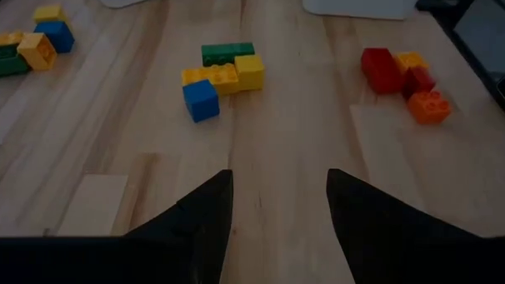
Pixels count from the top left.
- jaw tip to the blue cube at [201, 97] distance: 193 millimetres
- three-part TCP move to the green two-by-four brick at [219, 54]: 57 millimetres left; 38 millimetres up; 240 millimetres forward
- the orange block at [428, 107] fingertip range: 266 millimetres
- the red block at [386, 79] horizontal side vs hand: right
